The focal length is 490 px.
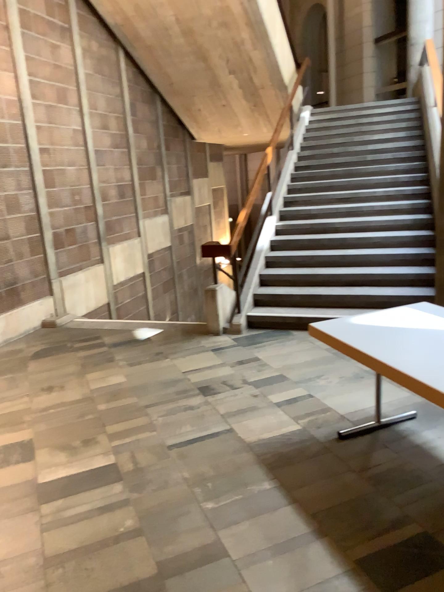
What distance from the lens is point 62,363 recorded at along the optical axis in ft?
14.8

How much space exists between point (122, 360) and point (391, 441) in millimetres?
2502

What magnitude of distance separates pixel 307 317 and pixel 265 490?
2.59m

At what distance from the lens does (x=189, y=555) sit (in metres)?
2.16

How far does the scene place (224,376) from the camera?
13.1 ft

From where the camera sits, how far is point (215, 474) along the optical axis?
107 inches

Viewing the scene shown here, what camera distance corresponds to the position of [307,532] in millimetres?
2234

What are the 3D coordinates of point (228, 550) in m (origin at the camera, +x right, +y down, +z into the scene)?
(0.04, 1.16, 2.17)

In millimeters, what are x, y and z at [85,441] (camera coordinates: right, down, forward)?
(-873, 981, 3146)

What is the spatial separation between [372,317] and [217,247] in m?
2.37

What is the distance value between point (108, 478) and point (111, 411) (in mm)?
835

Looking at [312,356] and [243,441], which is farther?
[312,356]

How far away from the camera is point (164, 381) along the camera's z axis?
3988 mm

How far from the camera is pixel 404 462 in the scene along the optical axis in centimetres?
269

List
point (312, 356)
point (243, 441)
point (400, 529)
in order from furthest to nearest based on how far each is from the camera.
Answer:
point (312, 356) → point (243, 441) → point (400, 529)

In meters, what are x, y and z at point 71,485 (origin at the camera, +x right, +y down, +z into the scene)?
(-0.83, 1.08, 2.70)

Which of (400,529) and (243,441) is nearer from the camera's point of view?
(400,529)

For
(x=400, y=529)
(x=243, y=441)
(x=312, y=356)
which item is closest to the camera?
(x=400, y=529)

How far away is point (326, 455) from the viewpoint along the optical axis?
110 inches

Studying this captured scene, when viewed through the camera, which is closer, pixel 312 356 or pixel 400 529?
pixel 400 529

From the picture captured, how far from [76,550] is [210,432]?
113 cm

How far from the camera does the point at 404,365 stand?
222 cm

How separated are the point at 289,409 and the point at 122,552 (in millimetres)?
1544
